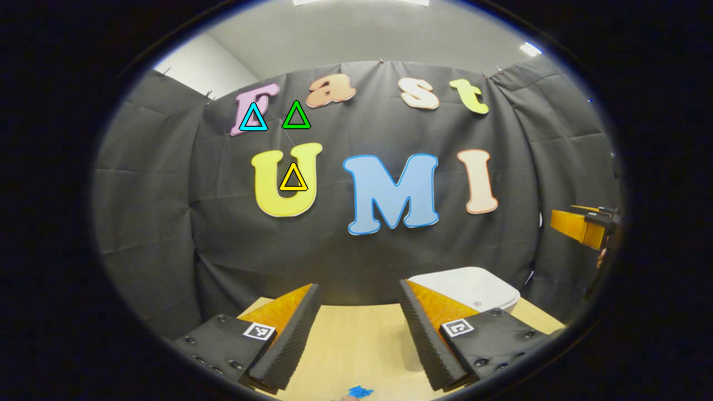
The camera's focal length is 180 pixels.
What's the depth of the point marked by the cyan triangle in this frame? About 637 mm.
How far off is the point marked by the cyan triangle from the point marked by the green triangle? That's roughly 242 mm.
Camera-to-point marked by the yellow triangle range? Depth: 635 mm.
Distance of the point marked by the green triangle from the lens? The point marked by the green triangle sits about 618 mm away.
